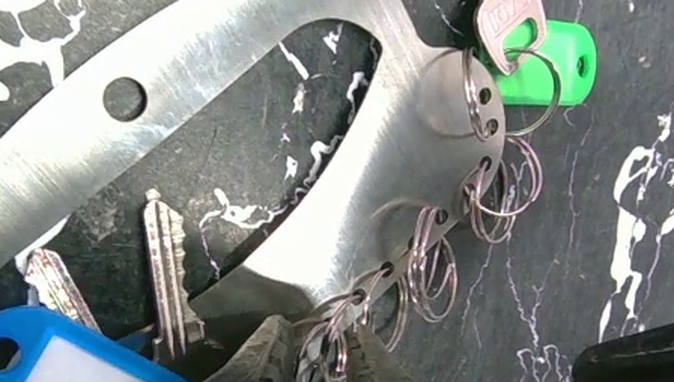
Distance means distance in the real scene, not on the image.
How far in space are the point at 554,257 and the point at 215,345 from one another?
0.12 meters

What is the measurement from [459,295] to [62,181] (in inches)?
4.44

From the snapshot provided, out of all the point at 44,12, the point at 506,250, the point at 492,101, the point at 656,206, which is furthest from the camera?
the point at 656,206

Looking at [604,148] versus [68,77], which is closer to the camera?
[68,77]

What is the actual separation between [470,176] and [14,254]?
11.1cm

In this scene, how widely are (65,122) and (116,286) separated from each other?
34mm

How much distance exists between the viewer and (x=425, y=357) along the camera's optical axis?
183mm

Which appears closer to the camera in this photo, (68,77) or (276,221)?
(68,77)

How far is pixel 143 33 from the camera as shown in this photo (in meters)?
0.12

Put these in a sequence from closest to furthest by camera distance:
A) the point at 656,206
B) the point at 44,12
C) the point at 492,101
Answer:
the point at 44,12
the point at 492,101
the point at 656,206

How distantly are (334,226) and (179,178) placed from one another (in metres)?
0.04

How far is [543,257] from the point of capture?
0.20 meters

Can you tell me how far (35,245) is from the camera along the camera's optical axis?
0.12 metres

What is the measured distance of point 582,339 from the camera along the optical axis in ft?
0.74

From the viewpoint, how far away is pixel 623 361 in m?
0.13

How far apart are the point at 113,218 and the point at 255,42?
0.04 metres

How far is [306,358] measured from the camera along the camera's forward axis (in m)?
0.16

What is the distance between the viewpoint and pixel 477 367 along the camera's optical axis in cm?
19.7

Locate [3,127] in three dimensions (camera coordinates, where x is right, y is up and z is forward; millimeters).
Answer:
(-58, 11, 113)

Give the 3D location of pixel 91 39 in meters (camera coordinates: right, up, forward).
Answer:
(-0.044, 0.027, 0.119)

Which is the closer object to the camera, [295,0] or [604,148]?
[295,0]

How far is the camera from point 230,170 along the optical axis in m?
0.14

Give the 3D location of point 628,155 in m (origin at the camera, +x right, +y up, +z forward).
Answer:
(0.096, 0.011, 0.216)
